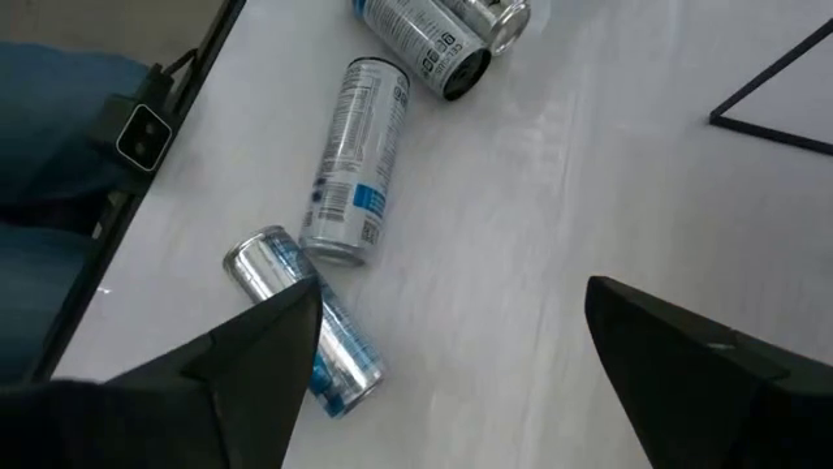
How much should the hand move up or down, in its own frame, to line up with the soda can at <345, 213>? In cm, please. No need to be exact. down: 3 centimetres
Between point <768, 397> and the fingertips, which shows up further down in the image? point <768, 397>
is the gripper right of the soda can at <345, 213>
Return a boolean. true
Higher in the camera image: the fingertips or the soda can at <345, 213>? the soda can at <345, 213>
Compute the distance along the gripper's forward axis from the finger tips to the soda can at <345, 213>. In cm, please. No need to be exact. 18 centimetres
